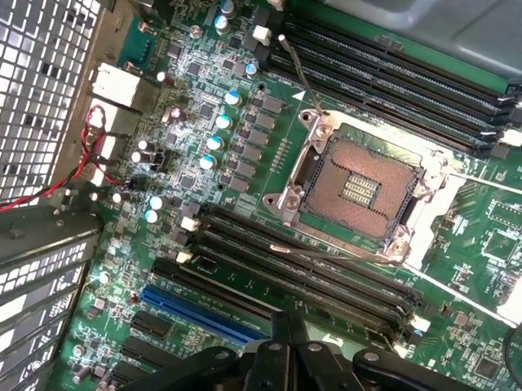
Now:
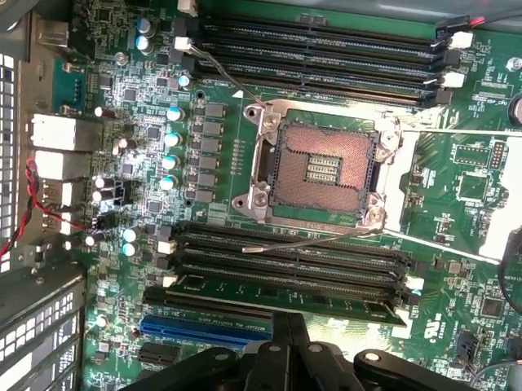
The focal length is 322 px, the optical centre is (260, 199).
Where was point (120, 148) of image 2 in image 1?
[170, 117]
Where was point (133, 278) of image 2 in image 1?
[146, 245]
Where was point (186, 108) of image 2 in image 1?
[244, 96]
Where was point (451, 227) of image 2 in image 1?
[468, 279]
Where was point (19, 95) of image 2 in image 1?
[95, 41]
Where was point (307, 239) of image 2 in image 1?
[325, 252]
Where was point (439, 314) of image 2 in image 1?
[433, 361]
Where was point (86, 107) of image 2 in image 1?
[148, 68]
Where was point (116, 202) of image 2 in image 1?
[152, 167]
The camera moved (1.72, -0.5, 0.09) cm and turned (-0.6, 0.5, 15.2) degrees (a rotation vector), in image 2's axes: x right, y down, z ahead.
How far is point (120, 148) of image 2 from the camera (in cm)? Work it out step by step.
Same point in image 1: (170, 117)
Lens distortion: small
Without the rotation = (170, 117) rotated by (0.6, -0.5, -15.2) degrees = (148, 140)
Shift in x = 148 - 120 = 28 px
Pixels from centre = 148 - 260 = -112 px
Depth = (focal length * move right - pixels from centre * move ahead) / shift = (322 * 1.72 - (-112) * 0.09) / 28 = (553.84 - (-10.08)) / 28 = 563.92 / 28 = 20.1 cm
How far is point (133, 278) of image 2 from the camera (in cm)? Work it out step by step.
Same point in image 1: (146, 245)
Lens distortion: small
Without the rotation = (146, 245) rotated by (0.6, -0.5, -15.2) degrees = (159, 270)
Shift in x = 159 - 133 = 26 px
Pixels from centre = 159 - 260 = -101 px
Depth = (focal length * move right - pixels from centre * move ahead) / shift = (322 * 1.72 - (-101) * 0.09) / 26 = (553.84 - (-9.09)) / 26 = 562.93 / 26 = 21.7 cm
